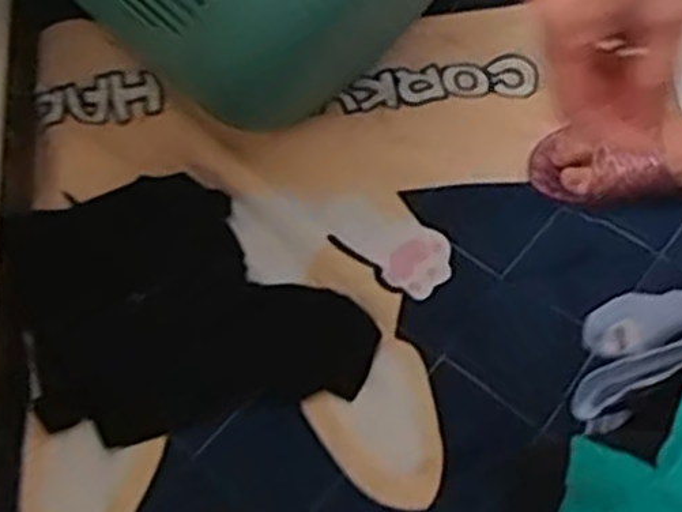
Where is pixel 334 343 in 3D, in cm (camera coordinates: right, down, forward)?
(-0.5, 6.9, 72.3)

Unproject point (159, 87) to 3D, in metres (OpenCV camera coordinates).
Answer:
(-0.160, -0.149, 0.811)

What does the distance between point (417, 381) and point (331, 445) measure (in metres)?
0.083

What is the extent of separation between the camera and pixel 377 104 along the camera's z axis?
830 millimetres

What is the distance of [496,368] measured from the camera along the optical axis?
2.339ft

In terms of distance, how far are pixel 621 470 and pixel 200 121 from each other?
49.4 centimetres

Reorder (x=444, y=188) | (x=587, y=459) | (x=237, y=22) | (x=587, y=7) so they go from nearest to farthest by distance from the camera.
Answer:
(x=587, y=7) → (x=587, y=459) → (x=237, y=22) → (x=444, y=188)

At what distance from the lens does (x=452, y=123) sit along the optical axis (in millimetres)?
818

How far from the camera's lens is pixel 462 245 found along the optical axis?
771mm

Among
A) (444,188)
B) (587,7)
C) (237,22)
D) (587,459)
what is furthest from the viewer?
(444,188)

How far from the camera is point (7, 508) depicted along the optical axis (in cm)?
65.2

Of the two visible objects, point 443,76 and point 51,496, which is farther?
point 443,76

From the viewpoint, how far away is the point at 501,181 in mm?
801

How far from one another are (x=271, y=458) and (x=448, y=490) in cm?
13.3

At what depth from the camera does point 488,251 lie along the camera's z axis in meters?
0.767

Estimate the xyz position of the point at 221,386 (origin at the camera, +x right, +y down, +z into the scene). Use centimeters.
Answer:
(-9.3, 10.1, 71.2)

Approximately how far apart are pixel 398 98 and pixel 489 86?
84 mm

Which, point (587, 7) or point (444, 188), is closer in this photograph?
point (587, 7)

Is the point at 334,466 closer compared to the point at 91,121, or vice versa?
the point at 334,466

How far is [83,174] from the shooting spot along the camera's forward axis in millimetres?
780

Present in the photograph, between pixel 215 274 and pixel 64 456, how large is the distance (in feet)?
0.603

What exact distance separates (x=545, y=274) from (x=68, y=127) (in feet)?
1.409

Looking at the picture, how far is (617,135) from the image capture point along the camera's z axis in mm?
397
